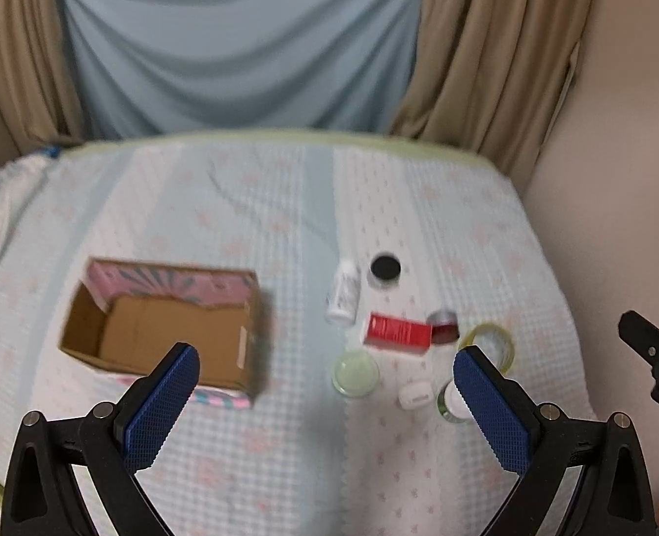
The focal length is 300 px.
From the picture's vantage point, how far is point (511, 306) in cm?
53.4

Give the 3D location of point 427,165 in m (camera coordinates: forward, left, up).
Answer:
(0.780, -0.276, 0.286)

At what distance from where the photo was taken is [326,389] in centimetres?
43.5

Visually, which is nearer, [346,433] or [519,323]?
[346,433]

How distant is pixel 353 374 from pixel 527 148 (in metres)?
0.831

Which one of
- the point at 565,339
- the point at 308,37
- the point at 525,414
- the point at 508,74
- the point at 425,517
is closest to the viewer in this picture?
the point at 525,414

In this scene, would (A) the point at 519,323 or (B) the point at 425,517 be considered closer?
(B) the point at 425,517

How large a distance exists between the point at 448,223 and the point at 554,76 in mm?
555

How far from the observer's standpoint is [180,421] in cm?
37.5

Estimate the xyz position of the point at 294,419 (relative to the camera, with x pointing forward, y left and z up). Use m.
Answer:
(0.402, 0.050, -0.222)

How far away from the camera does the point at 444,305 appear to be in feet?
1.741

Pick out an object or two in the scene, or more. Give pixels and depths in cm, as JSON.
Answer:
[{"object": "blue cloth", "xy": [240, 43], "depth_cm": 68.9}, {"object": "open cardboard box", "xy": [161, 329], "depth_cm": 45.5}, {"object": "green lid", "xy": [355, 372], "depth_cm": 44.9}, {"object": "white bottle", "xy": [343, 296], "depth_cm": 49.2}, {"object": "black-lidded jar", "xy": [386, 269], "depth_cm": 52.4}, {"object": "bed", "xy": [279, 215], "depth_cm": 64.0}]

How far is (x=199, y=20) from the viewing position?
1.986ft

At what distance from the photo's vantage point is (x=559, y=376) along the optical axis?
438 millimetres

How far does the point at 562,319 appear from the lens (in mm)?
518

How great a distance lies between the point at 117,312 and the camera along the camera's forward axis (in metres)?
0.455

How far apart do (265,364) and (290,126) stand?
79.8 centimetres

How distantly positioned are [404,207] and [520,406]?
64.6cm
